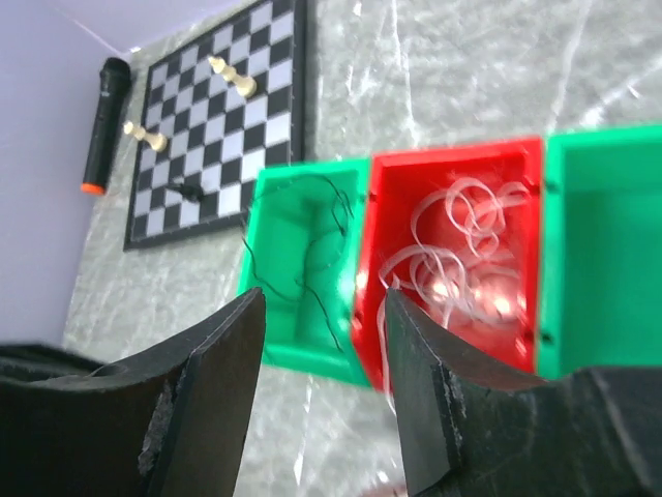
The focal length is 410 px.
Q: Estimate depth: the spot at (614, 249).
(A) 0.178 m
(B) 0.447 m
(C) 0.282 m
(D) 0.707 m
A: (C)
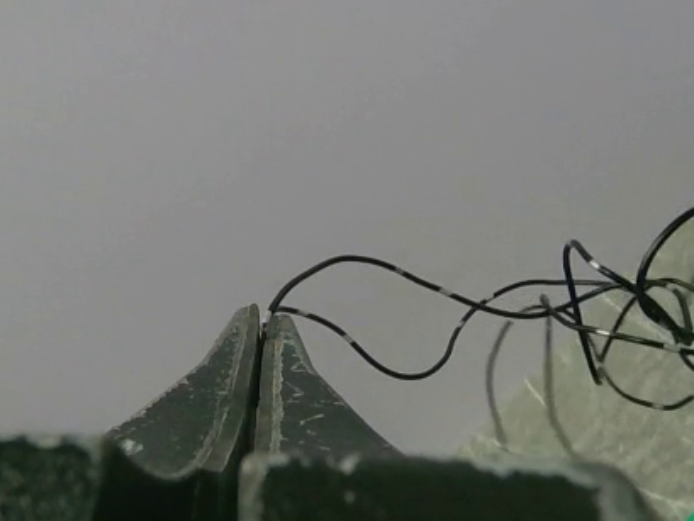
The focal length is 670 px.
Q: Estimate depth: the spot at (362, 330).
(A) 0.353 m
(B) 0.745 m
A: (B)
